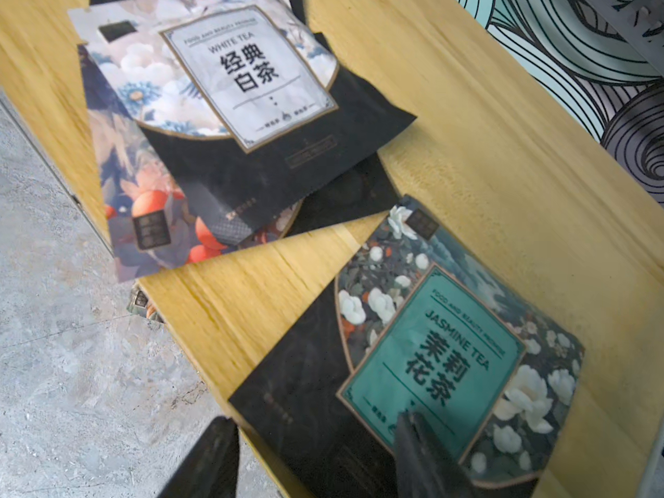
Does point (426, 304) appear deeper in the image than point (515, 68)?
No.
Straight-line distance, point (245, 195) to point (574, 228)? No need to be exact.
Approx. 0.13 m.
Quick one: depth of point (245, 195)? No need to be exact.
Approx. 0.10 m.
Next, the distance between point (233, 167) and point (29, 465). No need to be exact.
Approx. 0.40 m.
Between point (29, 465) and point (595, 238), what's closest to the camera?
Point (595, 238).
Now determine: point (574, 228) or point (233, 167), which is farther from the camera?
Point (574, 228).
